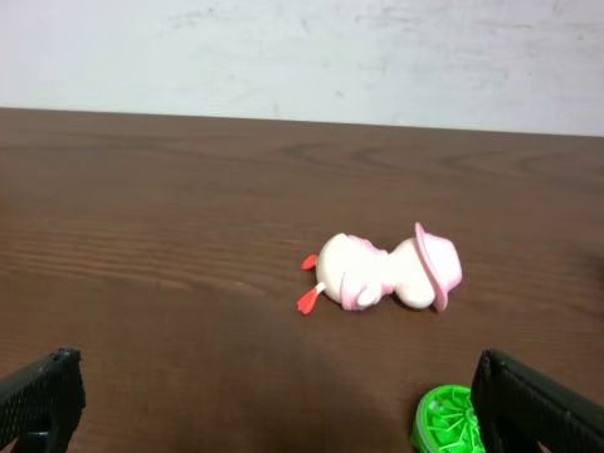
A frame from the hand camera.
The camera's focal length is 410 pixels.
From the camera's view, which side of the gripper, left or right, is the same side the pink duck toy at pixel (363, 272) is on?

right

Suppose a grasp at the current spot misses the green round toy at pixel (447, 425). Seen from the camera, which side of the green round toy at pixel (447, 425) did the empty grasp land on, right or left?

left

